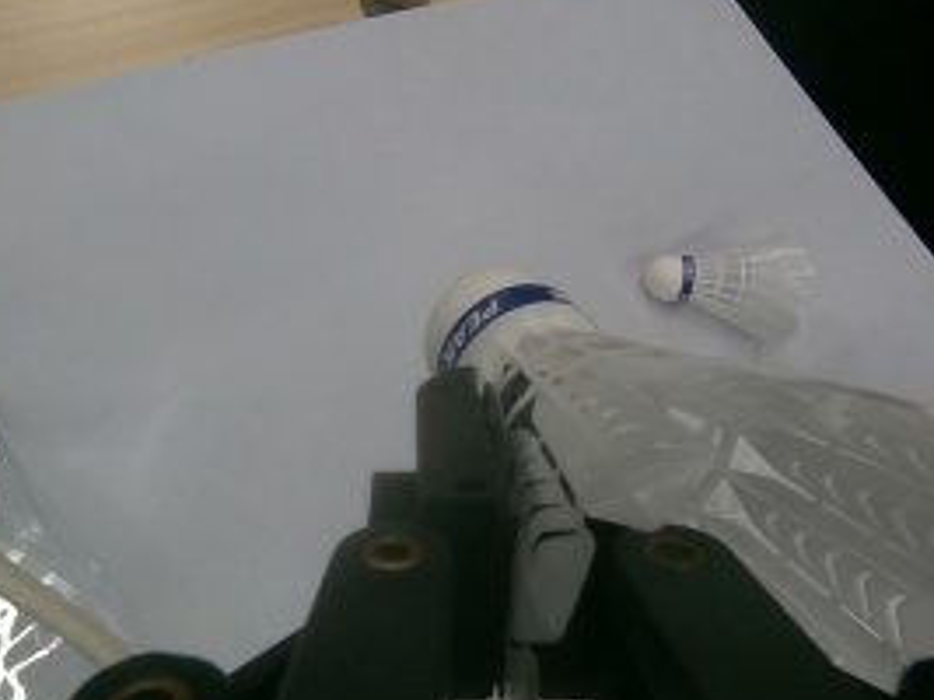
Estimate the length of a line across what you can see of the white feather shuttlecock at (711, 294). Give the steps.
Physical span ≈ 7.6 cm
Edge pixels: (652, 294), (802, 294)
Span in the image = 802 − 652 = 150 px
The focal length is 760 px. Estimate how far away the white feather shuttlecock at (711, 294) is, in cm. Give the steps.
Depth = focal length × physical span / span in the image = 760 × 7.6 / 150 = 38.5 cm
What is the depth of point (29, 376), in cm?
31.4
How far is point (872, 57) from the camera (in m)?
0.630
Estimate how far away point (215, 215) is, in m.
0.365
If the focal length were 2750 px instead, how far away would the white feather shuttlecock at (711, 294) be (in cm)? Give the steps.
Depth = focal length × physical span / span in the image = 2750 × 7.6 / 150 = 139.3 cm
